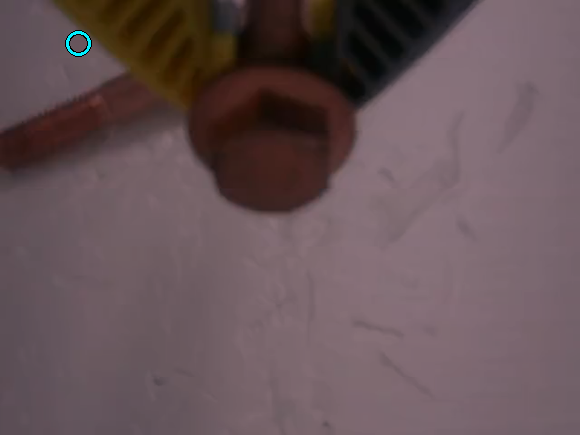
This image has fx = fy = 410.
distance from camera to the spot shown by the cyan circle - 0.182 m
